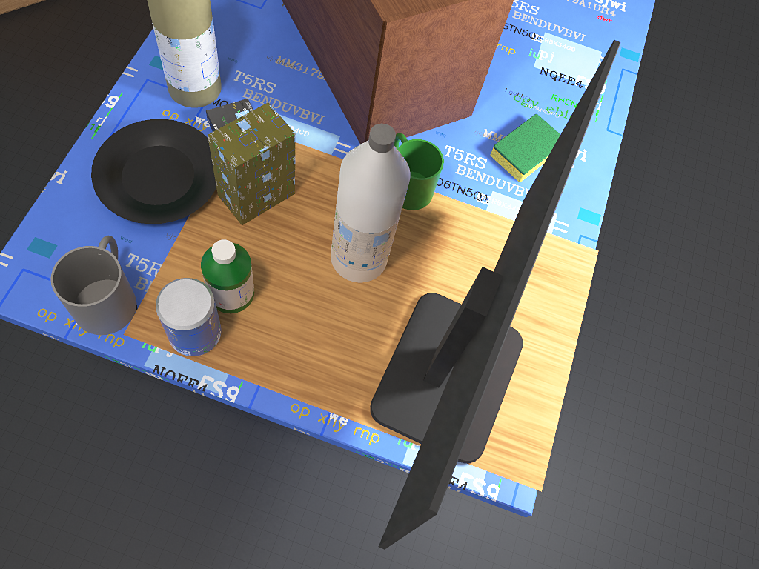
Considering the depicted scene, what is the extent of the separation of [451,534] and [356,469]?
0.268 meters

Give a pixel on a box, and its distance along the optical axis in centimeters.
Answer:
(253, 162), 97.2 centimeters

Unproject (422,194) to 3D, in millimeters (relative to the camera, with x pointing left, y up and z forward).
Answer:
(-67, 140, 1100)

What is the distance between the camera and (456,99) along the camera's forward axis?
1166 millimetres

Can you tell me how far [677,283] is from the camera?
6.670 ft

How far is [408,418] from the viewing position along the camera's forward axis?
986 mm

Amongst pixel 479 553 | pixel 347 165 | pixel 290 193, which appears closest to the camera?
pixel 347 165

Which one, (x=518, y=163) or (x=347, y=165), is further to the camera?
(x=518, y=163)

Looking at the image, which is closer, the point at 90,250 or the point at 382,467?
the point at 90,250

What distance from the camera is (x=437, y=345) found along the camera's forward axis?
1036mm

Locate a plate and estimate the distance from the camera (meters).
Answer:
[154,171], 1.112 meters

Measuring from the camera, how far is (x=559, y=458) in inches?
70.04

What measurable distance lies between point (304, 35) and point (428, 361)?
63.0cm

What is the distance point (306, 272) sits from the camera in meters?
1.073

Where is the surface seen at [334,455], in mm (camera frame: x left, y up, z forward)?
(109, -414, 1719)

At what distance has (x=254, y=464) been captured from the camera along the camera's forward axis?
168.8 centimetres

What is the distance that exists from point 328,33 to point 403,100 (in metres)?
0.169

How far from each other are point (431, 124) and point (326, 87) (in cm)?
19.5

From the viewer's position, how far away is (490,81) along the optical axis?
127.2 cm
